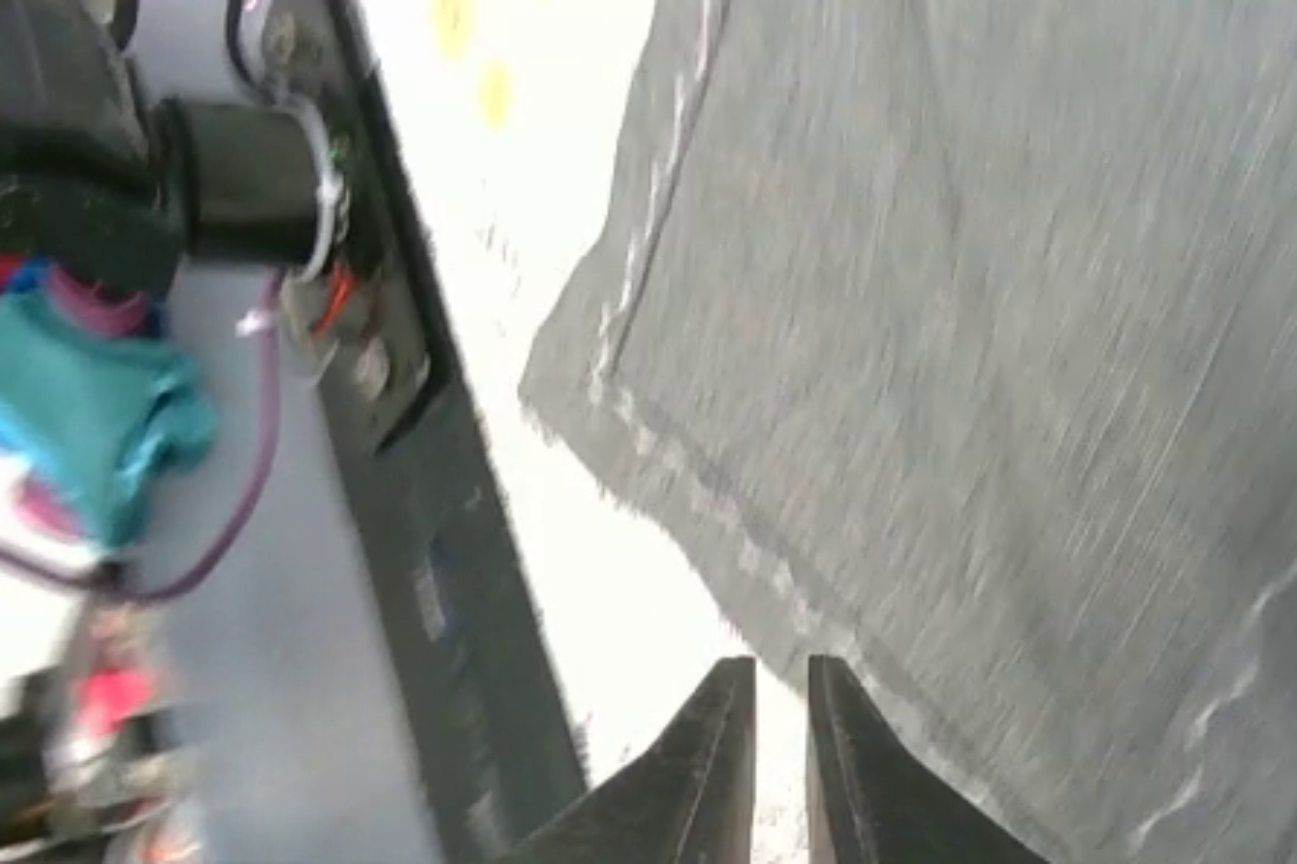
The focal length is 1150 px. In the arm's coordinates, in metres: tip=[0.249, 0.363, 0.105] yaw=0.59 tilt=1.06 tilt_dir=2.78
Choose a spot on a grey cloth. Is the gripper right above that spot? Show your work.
Grey cloth: at (1147, 289)
Going straight down, the gripper lands at: (1102, 620)
Error right in the picture ≈ 0.009 m
Error up in the picture ≈ 0.058 m
Picture right, in the arm's axes = (cos(yaw), sin(yaw)) = (cos(0.59), sin(0.59)) = (0.831, 0.556)
Picture up, in the arm's axes = (-sin(yaw), cos(yaw)) = (-0.556, 0.831)
Move = error right × picture right + error up × picture up = 0.009 × (0.831, 0.556) + 0.058 × (-0.556, 0.831) = (-0.025, 0.053) m
Goal = tip + move = (0.249, 0.363) + (-0.025, 0.053) = (0.224, 0.416) m
Length of the move = √((-0.025)² + 0.053²) = 0.059 m
Lined up (within 0.02 m)? 0.059 ≥ 0.02, so no
